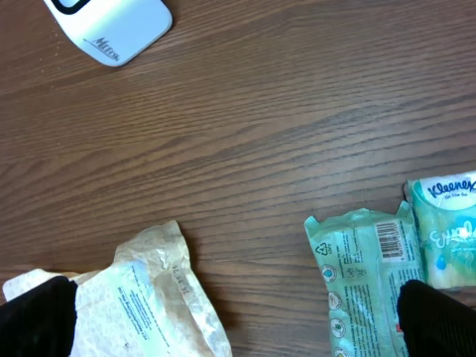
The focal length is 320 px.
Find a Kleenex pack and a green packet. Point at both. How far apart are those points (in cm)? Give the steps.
Kleenex pack: at (456, 199), depth ≈ 20.9 cm
Green packet: at (363, 242), depth ≈ 23.2 cm
Difference across the image ≈ 6.2 cm
Depth difference = 23.2 - 20.9 = 2.3 cm
Distance = sqrt(difference across the image^2 + depth difference^2) = sqrt(6.2^2 + 2.3^2) = 6.6 cm
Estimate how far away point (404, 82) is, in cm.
25.1
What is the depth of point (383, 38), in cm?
25.9
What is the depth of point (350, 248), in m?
0.23
